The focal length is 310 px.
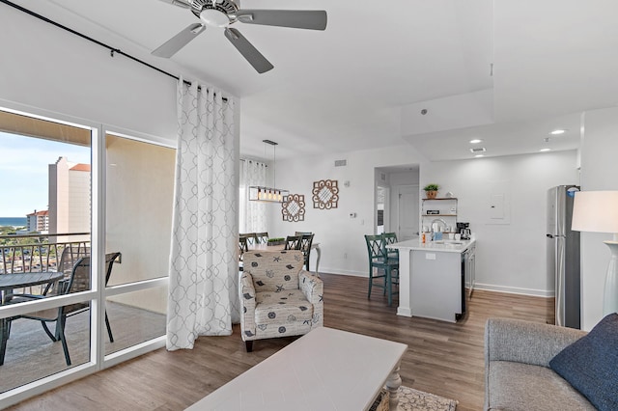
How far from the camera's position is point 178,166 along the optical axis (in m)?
3.12

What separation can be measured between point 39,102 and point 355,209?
5.56m

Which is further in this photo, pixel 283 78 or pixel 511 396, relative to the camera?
pixel 283 78

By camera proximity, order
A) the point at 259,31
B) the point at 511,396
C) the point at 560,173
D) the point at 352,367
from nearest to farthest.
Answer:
the point at 511,396 → the point at 352,367 → the point at 259,31 → the point at 560,173

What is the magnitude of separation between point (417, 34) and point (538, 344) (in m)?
2.30

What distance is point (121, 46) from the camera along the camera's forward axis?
105 inches

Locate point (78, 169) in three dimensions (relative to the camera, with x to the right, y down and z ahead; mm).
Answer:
(-1940, -305, 2633)

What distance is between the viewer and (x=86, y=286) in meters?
2.63

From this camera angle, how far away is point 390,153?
650 cm

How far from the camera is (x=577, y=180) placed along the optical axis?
4.83m

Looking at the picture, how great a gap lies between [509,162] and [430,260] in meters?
2.75

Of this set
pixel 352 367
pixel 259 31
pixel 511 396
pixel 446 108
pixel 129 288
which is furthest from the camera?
pixel 446 108

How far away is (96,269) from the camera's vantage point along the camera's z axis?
266cm

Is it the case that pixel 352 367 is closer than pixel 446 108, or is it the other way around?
pixel 352 367

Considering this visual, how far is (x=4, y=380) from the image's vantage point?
220 centimetres

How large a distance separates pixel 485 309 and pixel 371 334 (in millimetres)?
2058

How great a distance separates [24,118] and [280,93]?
2.34 metres

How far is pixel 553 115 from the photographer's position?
3270mm

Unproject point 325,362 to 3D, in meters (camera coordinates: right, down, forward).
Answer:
(0.10, 0.92, 1.83)

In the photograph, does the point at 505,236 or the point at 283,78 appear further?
the point at 505,236

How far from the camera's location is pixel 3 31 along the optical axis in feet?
6.77

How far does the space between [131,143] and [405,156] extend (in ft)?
16.2

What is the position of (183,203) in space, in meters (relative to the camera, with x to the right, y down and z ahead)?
(-1.26, -0.02, 3.16)
